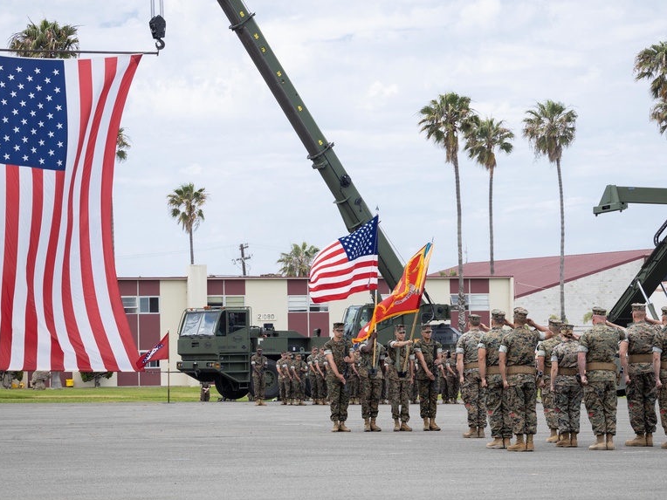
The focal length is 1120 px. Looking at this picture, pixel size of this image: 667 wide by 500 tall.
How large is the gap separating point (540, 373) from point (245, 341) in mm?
18940

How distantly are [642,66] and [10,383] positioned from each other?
31.7m

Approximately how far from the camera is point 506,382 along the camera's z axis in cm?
1422

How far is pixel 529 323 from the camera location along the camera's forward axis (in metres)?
15.8

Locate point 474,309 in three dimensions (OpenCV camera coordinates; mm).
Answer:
(7022, 2957, 55550)

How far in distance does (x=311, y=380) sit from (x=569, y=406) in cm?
1760

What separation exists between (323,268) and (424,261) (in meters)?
3.85

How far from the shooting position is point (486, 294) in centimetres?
5566

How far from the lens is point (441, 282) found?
55.0m

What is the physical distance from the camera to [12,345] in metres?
11.7

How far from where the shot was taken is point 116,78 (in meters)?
12.5

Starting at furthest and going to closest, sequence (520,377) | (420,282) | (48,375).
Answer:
(48,375) > (420,282) > (520,377)

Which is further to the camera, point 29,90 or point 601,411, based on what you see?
point 601,411

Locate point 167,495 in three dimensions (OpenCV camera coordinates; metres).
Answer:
(-1.44, 2.12, 9.72)

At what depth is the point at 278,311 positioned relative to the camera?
176ft

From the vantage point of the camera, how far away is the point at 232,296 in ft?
175

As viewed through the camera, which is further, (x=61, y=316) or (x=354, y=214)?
(x=354, y=214)

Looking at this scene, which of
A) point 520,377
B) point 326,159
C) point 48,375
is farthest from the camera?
point 48,375

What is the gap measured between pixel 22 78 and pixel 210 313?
904 inches

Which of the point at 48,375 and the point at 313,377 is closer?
the point at 313,377

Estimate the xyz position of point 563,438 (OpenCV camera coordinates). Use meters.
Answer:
(3.17, 2.60, 15.36)

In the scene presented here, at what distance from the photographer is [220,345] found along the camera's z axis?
3401 cm

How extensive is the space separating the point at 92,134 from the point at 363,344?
8.26 meters
